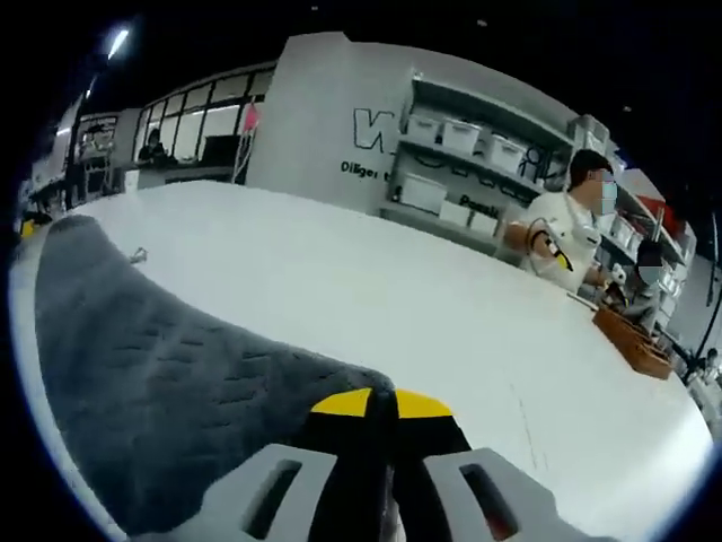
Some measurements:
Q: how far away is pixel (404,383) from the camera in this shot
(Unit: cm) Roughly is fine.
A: ~18 centimetres
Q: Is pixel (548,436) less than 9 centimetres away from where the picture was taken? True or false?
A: false
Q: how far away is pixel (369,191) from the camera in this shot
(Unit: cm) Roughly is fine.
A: ~239 centimetres
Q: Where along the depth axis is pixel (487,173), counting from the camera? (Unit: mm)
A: ~2039 millimetres
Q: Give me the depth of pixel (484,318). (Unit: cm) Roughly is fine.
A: ~32 centimetres
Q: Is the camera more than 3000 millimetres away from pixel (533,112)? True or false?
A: false
